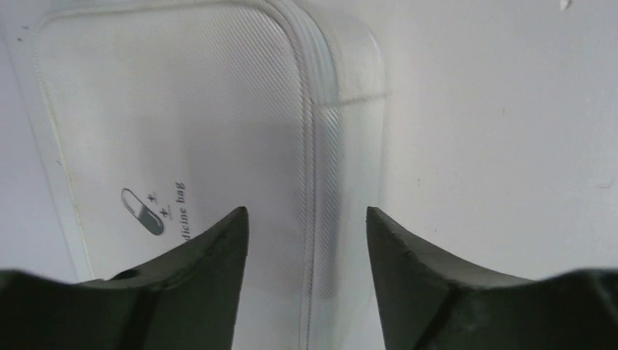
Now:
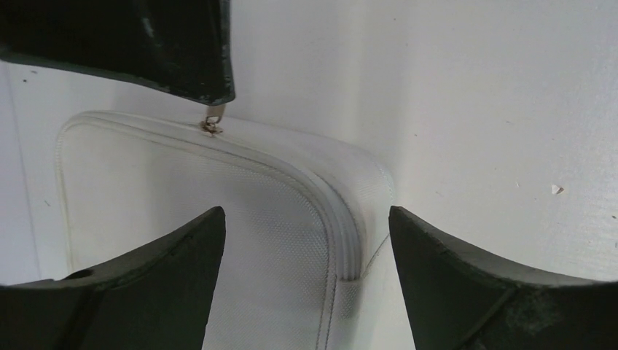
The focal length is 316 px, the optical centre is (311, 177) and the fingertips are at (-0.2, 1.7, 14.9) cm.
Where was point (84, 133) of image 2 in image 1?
[57, 30]
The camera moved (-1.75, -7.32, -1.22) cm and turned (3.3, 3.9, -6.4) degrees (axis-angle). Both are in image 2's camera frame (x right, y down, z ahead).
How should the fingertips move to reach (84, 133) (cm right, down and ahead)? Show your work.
Match in image 1: (57, 30)
Lens distortion: small
Corrected for the turn = (57, 30) rotated by (-3.3, -3.9, 6.4) degrees = (46, 15)
Parallax in y = 15 - 133 = -118 px
Pixels from centre = 15 - 177 = -162 px
Depth = (focal length * move down - pixels from centre * move ahead) / parallax = (316 * (-7.32) - (-162) * (-1.22)) / (-118) = (-2313.12 - 197.64) / (-118) = -2510.76 / (-118) = 21.3 cm
Right of the camera ~ -15.6 cm
Down from the camera ~ -3.0 cm
Offset = (right, down, depth) - fingertips = (-15.6, -3.0, 21.3) - (-0.2, 1.7, 14.9) = (-15.4, -4.7, 6.4) cm
If I closed now, would that point be between the fingertips? no
